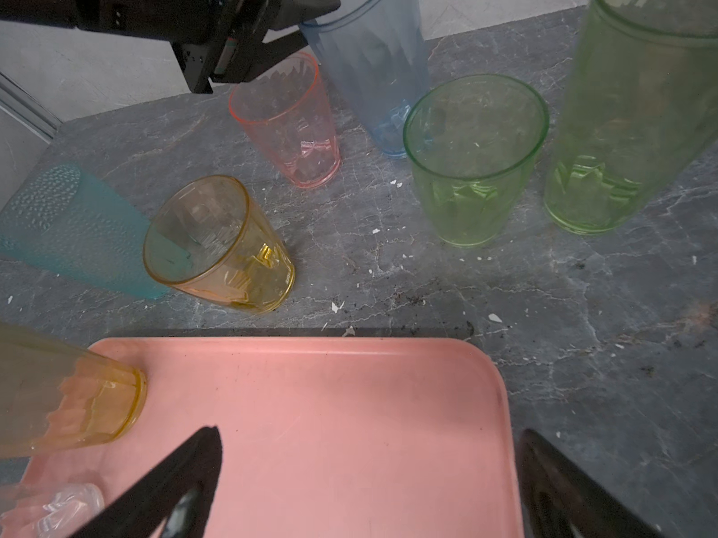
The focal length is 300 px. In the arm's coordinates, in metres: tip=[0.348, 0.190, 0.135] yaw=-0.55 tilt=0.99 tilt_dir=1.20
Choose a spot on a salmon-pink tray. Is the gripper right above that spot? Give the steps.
Salmon-pink tray: pixel (366, 432)
Spot straight below the gripper: (411, 442)
Offset right in the image ≈ -0.031 m
Offset up in the image ≈ 0.006 m
Image right, in the arm's axes = (cos(yaw), sin(yaw)) = (cos(-0.55), sin(-0.55)) = (0.853, -0.523)
Image up, in the arm's axes = (-sin(yaw), cos(yaw)) = (0.523, 0.853)
Move = offset right · image right + offset up · image up = -0.031 · (0.853, -0.523) + 0.006 · (0.523, 0.853) = (-0.023, 0.021) m
New position = tip + move = (0.348, 0.190) + (-0.023, 0.021) = (0.325, 0.211) m
Length of the move = √((-0.023)² + 0.021²) = 0.031 m
Lined up (within 0.02 m)? 0.031 ≥ 0.02, so no
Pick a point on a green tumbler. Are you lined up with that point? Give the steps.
Green tumbler: pixel (675, 62)
Spot straight below the gripper: (411, 442)
Offset right in the image ≈ 0.127 m
Offset up in the image ≈ 0.119 m
Image right, in the arm's axes = (cos(yaw), sin(yaw)) = (cos(-0.55), sin(-0.55)) = (0.853, -0.523)
Image up, in the arm's axes = (-sin(yaw), cos(yaw)) = (0.523, 0.853)
Move = offset right · image right + offset up · image up = 0.127 · (0.853, -0.523) + 0.119 · (0.523, 0.853) = (0.171, 0.035) m
New position = tip + move = (0.348, 0.190) + (0.171, 0.035) = (0.519, 0.225) m
Length of the move = √(0.171² + 0.035²) = 0.175 m
Lined up (within 0.02 m)? 0.175 ≥ 0.02, so no
